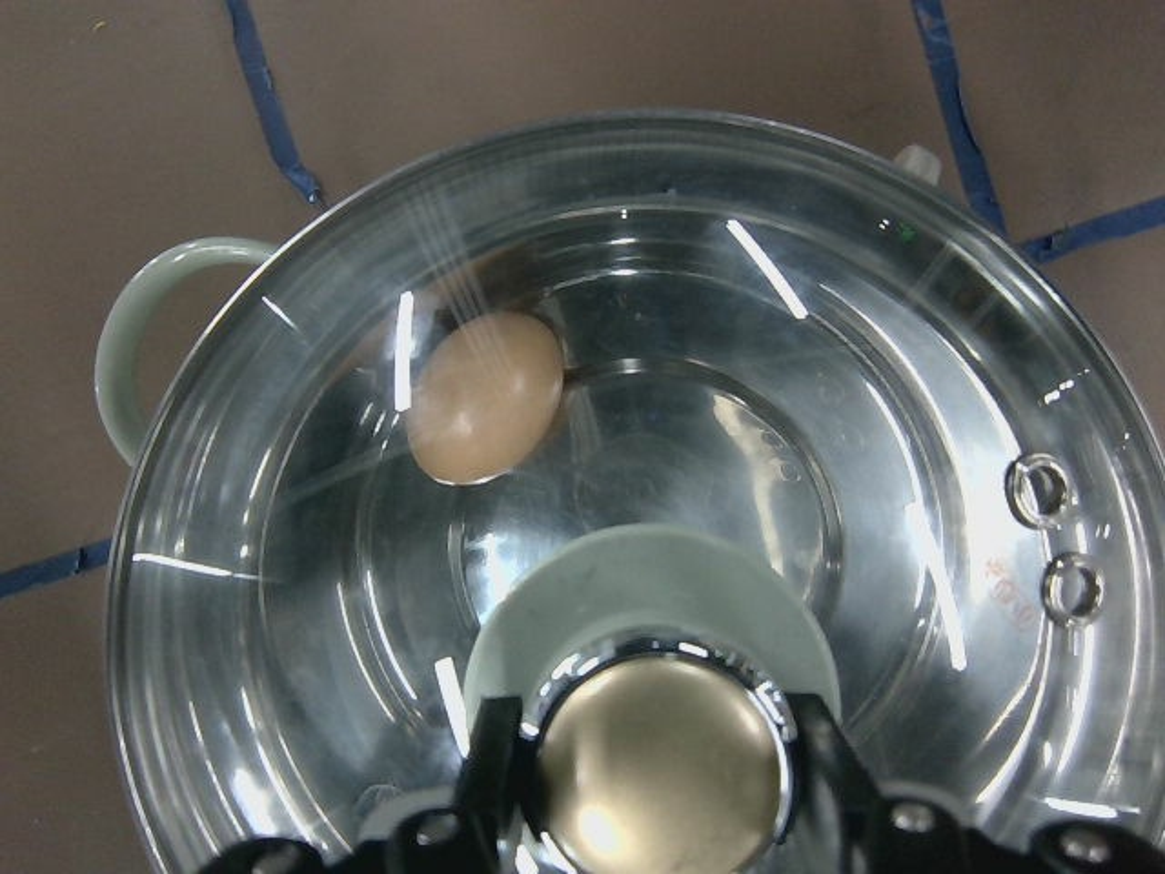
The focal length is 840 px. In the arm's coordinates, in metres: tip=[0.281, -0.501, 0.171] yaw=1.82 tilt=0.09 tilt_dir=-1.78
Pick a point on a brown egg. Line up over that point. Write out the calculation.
Brown egg: at (486, 392)
Where the gripper would land: (650, 747)
Error right in the image ≈ -0.048 m
Error up in the image ≈ 0.068 m
Image right, in the arm's axes = (cos(yaw), sin(yaw)) = (cos(1.82), sin(1.82)) = (-0.247, 0.969)
Image up, in the arm's axes = (-sin(yaw), cos(yaw)) = (-0.969, -0.247)
Move = error right × image right + error up × image up = -0.048 × (-0.247, 0.969) + 0.068 × (-0.969, -0.247) = (-0.054, -0.063) m
New position = tip + move = (0.281, -0.501) + (-0.054, -0.063) = (0.227, -0.564) m
Length of the move = √((-0.054)² + (-0.063)²) = 0.083 m
Lined up already (within 0.02 m)? 0.083 ≥ 0.02, so no
